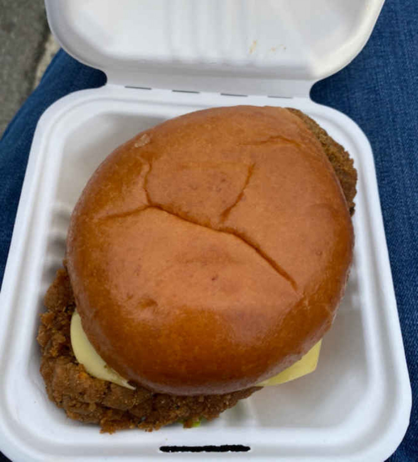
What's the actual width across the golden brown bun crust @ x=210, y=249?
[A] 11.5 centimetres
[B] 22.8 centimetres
A

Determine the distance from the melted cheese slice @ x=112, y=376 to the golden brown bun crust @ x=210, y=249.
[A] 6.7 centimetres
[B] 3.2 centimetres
A

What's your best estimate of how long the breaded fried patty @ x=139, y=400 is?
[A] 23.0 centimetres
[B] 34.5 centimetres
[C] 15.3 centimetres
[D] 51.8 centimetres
C

